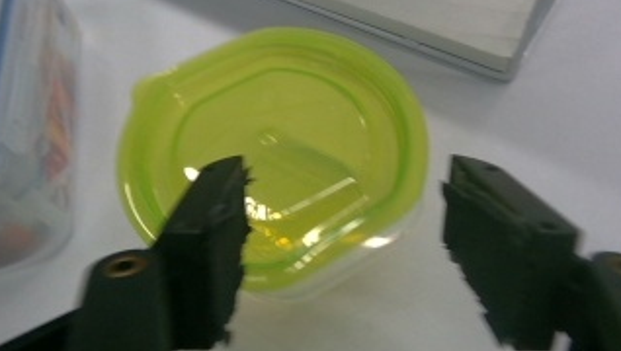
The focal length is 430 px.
1. Range to the surface at 120,106, in centimetres? Number only.
24.7
2. How far do you reckon the surface at 120,106 is from the surface at 553,268, in centimetres? Number only.
24.0
3. What's the length of the vector from the surface at 237,213 to the surface at 498,326, in centimetres? Number only.
5.5
4. Kindly provide the distance between the surface at 584,205 and the surface at 606,84. (Unit: centimetres) Number only.
7.9
5. What's the depth to the surface at 237,213, in centimetres? Number only.
8.9
6. Quick one: how much further out is the surface at 584,205 than the surface at 498,326, in centimetres? Number only.
10.8
